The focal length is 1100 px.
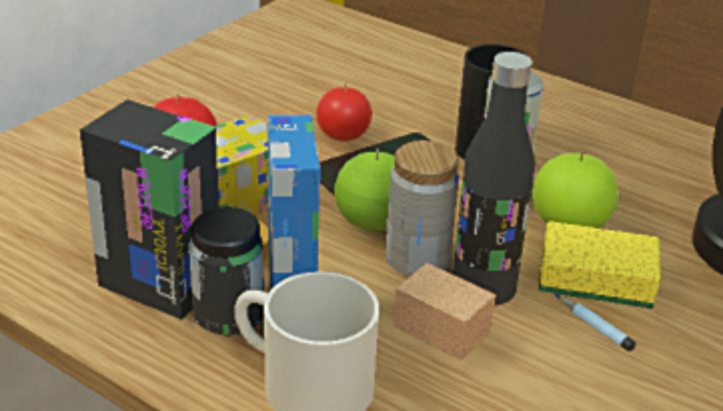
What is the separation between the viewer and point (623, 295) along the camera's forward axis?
1003mm

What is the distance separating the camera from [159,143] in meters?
0.892

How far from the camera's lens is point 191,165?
2.955ft

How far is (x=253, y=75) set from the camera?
4.455 ft

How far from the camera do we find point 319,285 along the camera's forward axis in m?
0.894

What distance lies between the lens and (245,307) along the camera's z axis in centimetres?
89.5

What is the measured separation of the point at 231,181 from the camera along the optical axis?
3.480ft

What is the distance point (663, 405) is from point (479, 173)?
0.241 m

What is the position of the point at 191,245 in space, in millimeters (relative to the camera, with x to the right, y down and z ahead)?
(-143, 34, 921)

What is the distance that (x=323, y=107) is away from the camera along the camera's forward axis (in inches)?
47.45

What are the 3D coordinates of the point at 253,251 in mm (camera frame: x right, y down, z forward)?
(-90, 38, 914)

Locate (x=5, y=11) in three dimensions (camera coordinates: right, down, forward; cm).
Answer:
(-41.3, -22.5, 126.0)

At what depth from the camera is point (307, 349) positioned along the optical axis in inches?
32.32
